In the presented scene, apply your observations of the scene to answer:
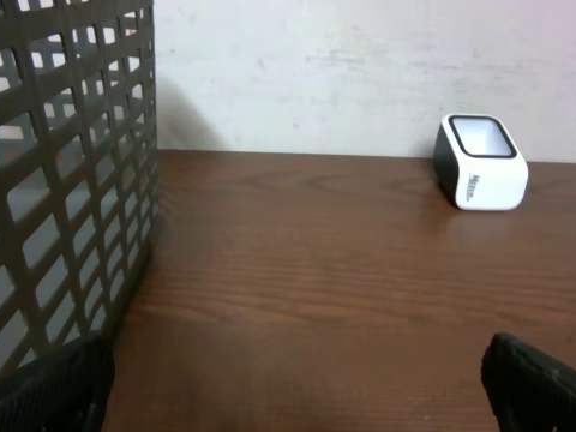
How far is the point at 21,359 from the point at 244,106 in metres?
0.476

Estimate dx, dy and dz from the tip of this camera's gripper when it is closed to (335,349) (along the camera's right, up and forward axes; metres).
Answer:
(0.036, -0.071, 0.208)

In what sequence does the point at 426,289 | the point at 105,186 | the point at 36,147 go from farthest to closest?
the point at 426,289 > the point at 105,186 > the point at 36,147

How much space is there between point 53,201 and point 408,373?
0.256 meters

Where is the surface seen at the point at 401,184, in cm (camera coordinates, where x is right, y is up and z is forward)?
(15.9, 4.5, 54.4)

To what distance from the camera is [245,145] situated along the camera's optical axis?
61.0 cm

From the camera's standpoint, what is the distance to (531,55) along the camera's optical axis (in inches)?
21.33

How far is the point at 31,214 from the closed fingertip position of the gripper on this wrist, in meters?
0.126

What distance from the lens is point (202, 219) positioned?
1.485 feet

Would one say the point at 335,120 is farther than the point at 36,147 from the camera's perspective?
Yes

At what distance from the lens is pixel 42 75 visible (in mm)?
158

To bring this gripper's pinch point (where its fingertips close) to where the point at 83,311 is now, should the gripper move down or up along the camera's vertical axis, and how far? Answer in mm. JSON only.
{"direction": "down", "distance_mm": 20}

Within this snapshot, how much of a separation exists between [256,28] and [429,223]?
0.341 meters

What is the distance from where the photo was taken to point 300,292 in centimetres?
35.7

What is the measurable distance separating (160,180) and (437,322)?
0.385 meters

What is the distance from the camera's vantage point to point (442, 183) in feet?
1.764

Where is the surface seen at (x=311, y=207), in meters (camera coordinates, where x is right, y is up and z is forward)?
(0.029, 0.011, 0.485)

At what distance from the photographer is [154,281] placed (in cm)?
36.1

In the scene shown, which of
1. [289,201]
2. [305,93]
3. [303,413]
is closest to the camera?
[303,413]

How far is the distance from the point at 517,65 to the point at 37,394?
0.656 meters

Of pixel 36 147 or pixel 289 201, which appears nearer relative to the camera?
pixel 36 147

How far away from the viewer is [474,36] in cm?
52.9

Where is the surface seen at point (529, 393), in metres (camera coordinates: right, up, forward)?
(0.049, -0.036, 0.077)

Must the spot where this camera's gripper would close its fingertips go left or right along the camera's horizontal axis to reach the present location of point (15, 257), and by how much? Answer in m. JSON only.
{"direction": "left", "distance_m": 0.104}

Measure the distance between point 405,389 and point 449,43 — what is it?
467mm

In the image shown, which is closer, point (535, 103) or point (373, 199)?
point (373, 199)

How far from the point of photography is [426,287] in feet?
1.204
